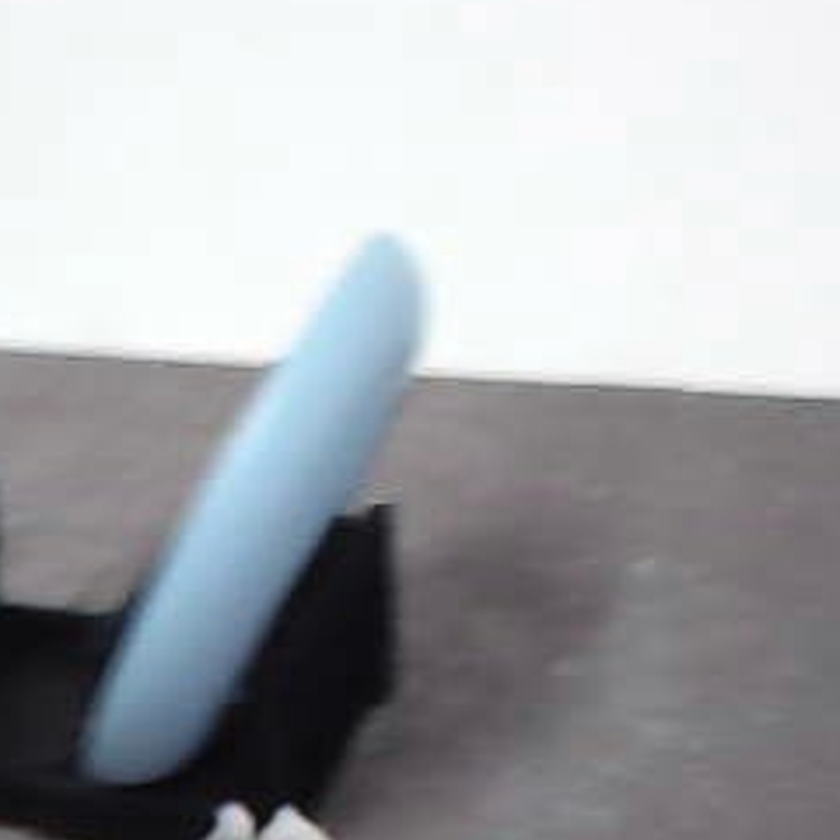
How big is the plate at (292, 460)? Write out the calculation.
Real span ≈ 17.8 cm
Edges: (99, 777), (414, 268)
Span in pixels = √((414 − 99)² + (777 − 268)²) = 599 px
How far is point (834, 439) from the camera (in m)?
0.743
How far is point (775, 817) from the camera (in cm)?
51.0
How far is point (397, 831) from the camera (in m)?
0.518
